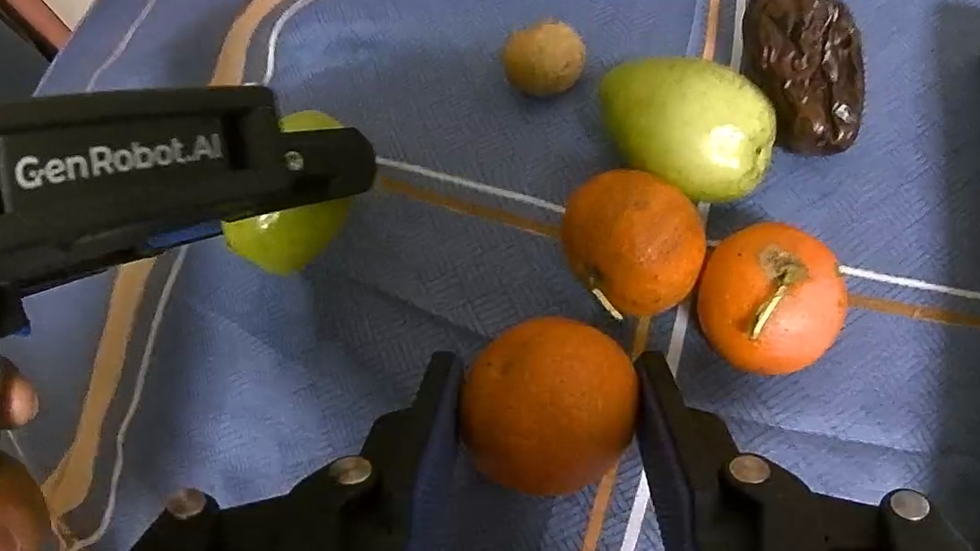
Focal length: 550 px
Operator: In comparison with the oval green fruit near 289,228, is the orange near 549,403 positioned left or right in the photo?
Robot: right
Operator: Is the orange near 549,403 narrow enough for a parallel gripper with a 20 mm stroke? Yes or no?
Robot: no
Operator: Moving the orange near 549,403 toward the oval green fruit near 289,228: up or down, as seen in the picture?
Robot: up
